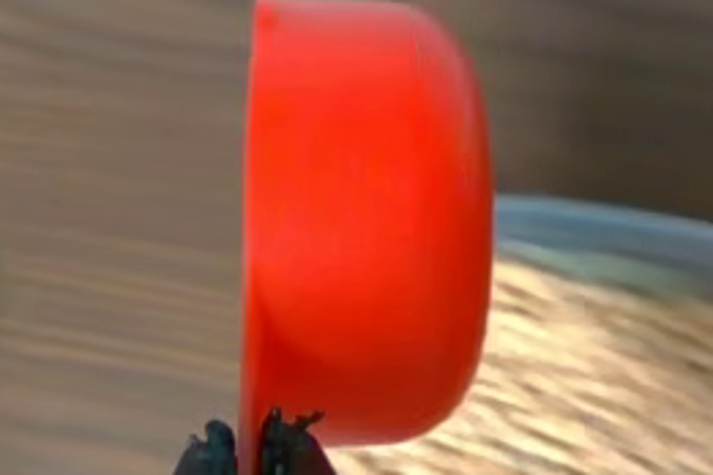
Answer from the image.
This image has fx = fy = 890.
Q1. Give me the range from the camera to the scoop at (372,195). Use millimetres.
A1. It's about 94 millimeters away.

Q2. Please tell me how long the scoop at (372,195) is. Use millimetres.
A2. It measures roughly 52 millimeters.

